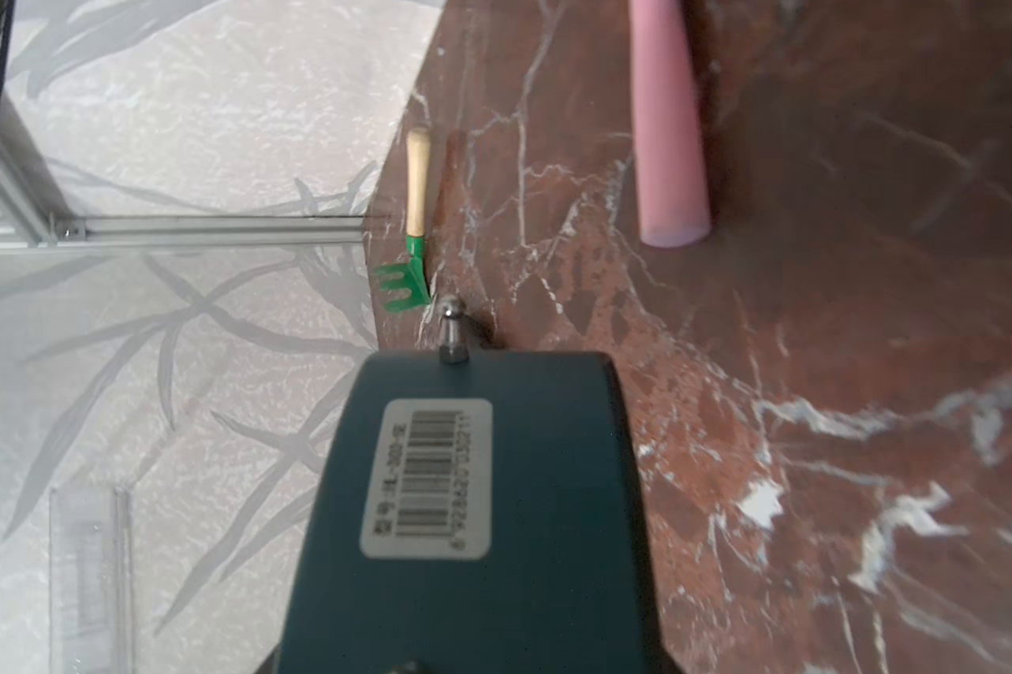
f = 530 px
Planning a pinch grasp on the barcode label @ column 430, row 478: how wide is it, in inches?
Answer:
0.8 inches
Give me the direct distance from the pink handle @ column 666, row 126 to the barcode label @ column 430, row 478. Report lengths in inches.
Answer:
6.9 inches
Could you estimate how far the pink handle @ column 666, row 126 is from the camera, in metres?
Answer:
0.203 metres
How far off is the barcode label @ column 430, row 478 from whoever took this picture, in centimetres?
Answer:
8.5 centimetres
